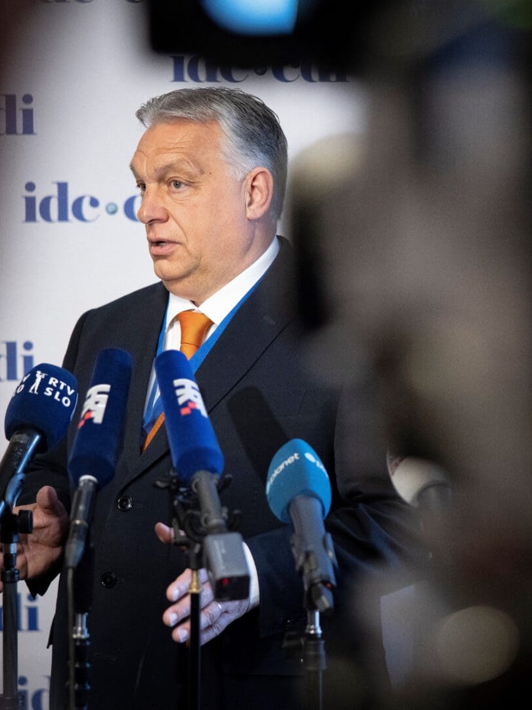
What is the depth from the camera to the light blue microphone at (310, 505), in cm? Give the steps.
Opposite edges: (281, 446), (333, 604)
Physical span across the view ≈ 17.7 cm
Apparent span = √((333 - 281)² + (604 - 446)²) = 166 px
Focal length ≈ 4900 px
Depth = focal length · physical span / apparent span = 4900 · 17.7 / 166 = 522.5 cm
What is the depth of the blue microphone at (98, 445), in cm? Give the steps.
Opposite edges: (119, 348), (68, 568)
Physical span across the view ≈ 24.2 cm
Apparent span = √((119 - 68)² + (568 - 348)²) = 226 px
Depth = focal length · physical span / apparent span = 4900 · 24.2 / 226 = 524.7 cm
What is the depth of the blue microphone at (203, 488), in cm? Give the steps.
Opposite edges: (168, 350), (228, 601)
Physical span across the view ≈ 27.4 cm
Apparent span = √((228 - 168)² + (601 - 350)²) = 258 px
Depth = focal length · physical span / apparent span = 4900 · 27.4 / 258 = 520.4 cm
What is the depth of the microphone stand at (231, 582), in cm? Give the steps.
Opposite edges: (175, 472), (197, 709)
Physical span across the view ≈ 25.3 cm
Apparent span = √((197 - 175)² + (709 - 472)²) = 238 px
Depth = focal length · physical span / apparent span = 4900 · 25.3 / 238 = 520.9 cm
